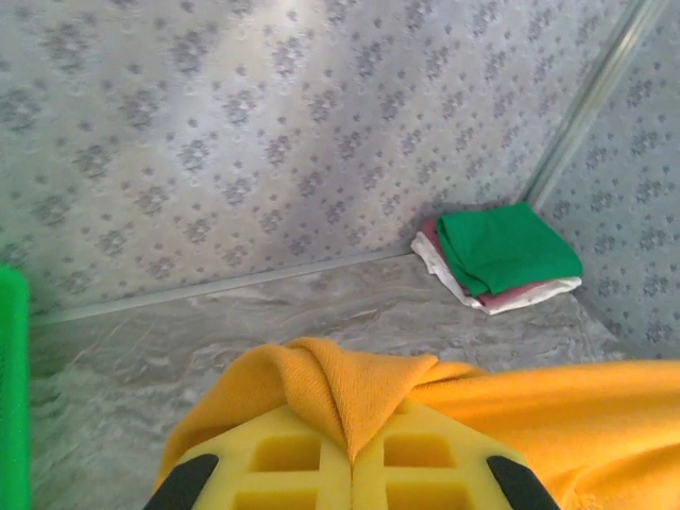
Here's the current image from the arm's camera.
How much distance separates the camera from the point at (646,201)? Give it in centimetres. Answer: ~73.9 centimetres
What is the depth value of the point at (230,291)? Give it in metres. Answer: ~0.681 metres
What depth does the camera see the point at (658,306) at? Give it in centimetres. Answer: ~74.9 centimetres
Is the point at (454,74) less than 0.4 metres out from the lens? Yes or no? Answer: no
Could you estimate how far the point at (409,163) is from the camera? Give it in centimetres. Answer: ~72.2 centimetres
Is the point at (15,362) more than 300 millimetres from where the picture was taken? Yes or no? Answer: yes
